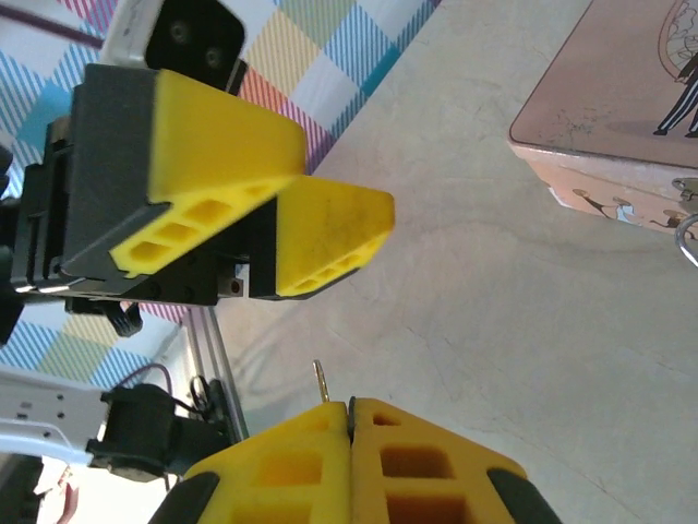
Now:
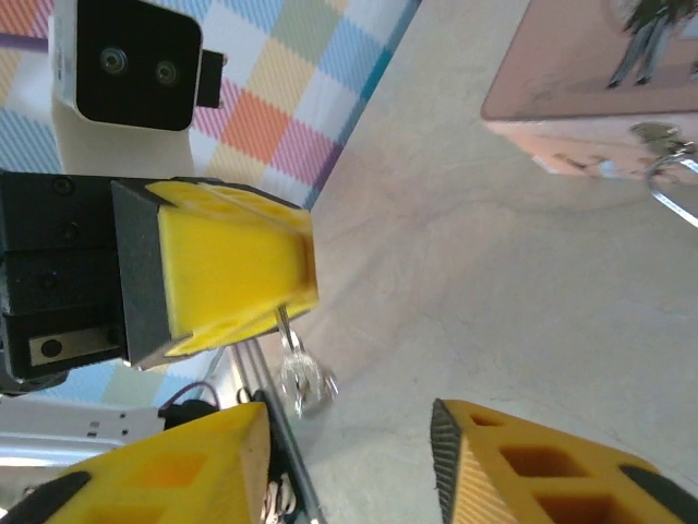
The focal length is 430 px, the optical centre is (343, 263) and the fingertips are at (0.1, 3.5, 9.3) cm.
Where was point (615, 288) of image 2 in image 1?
[617, 335]
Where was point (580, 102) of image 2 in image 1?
[622, 143]
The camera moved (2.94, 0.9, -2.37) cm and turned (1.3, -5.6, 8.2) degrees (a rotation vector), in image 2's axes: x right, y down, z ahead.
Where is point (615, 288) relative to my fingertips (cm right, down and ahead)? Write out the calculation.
In image 1: (617, 335)
Lens distortion: small
With the camera's turn undone = (617, 335) rotated by (-1.3, 5.6, -8.2) degrees = (690, 305)
Shift in x = 690 - 615 = 75 px
Pixels from centre = 690 - 343 = 347 px
Depth = (focal length * move right - pixels from centre * move ahead) / shift = (430 * 2.94 - 347 * (-2.37)) / 75 = (1264.2 - (-822.39)) / 75 = 2086.59 / 75 = 27.8 cm
Right of the camera ≈ 17.8 cm
Down from the camera ≈ 1.6 cm
From the fingertips = (right, down, depth) - fingertips = (17.8, 1.6, 27.8) - (0.1, 3.5, 9.3) = (17.7, -1.9, 18.5) cm
Between the fingers? no
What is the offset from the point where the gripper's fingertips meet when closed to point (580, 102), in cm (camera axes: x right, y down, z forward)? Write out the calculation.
In image 1: (622, 143)
Lens distortion: small
With the camera's turn undone = (622, 143) rotated by (-1.3, 5.6, -8.2) degrees = (662, 101)
Shift in x = 662 - 580 = 82 px
Pixels from centre = 662 - 343 = 319 px
Depth = (focal length * move right - pixels from centre * move ahead) / shift = (430 * 2.94 - 319 * (-2.37)) / 82 = (1264.2 - (-756.03)) / 82 = 2020.23 / 82 = 24.6 cm
Right of the camera ≈ 13.7 cm
Down from the camera ≈ -9.3 cm
From the fingertips = (right, down, depth) - fingertips = (13.7, -9.3, 24.6) - (0.1, 3.5, 9.3) = (13.6, -12.8, 15.3) cm
Between the fingers? no
